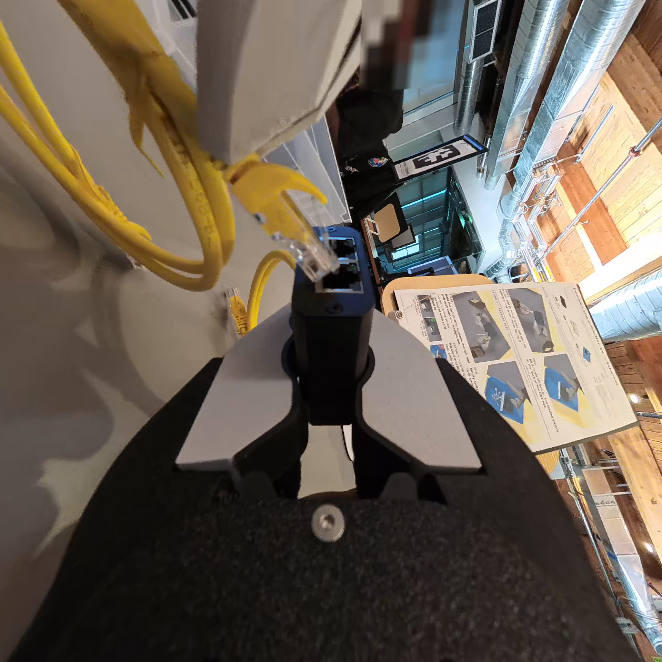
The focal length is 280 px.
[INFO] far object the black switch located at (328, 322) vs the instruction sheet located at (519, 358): The instruction sheet
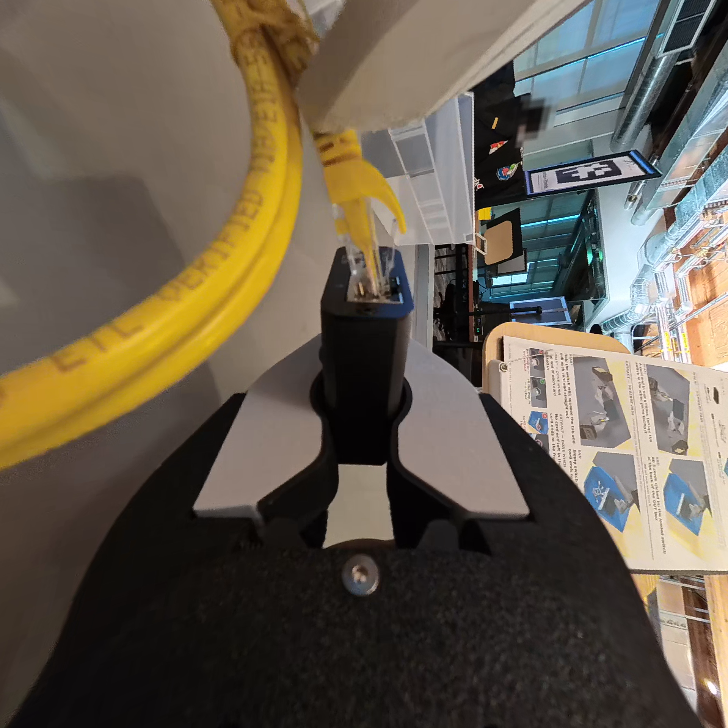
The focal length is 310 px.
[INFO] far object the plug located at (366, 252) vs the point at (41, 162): The point at (41, 162)
